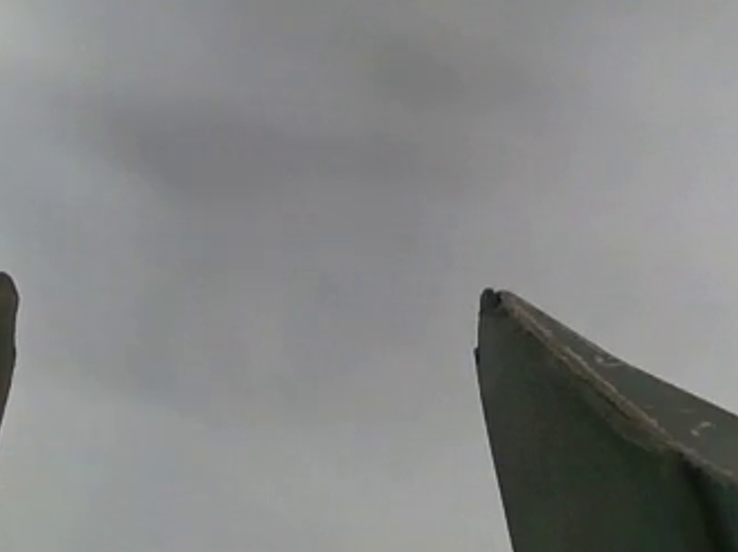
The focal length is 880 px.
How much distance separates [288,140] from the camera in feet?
0.779

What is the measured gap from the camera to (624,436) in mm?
91

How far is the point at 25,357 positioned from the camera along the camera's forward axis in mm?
244

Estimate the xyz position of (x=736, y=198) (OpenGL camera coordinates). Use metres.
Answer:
(0.114, 0.025, -0.284)

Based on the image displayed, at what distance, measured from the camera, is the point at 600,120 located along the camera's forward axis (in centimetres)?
26.0

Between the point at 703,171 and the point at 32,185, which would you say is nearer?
the point at 32,185

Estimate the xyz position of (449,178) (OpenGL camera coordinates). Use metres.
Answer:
(0.023, 0.028, -0.255)

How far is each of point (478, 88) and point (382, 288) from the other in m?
0.065

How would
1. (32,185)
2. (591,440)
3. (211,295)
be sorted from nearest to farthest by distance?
(591,440)
(32,185)
(211,295)

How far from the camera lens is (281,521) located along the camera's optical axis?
0.291 metres

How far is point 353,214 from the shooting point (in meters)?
0.252

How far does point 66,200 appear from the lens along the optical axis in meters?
0.228

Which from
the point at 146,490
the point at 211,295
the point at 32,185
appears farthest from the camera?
the point at 146,490

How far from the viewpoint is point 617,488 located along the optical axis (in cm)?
9.3

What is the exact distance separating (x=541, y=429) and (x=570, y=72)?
0.159 metres

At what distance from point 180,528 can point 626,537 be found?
0.217 metres

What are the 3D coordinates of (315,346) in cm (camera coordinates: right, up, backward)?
(-1.7, -2.1, -26.7)

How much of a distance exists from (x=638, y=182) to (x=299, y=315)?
0.110 metres

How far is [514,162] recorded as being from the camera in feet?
0.848

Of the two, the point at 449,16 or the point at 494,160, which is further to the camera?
the point at 494,160

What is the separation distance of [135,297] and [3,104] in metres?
0.065

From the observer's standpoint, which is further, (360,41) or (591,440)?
(360,41)

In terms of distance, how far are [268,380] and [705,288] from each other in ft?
0.472
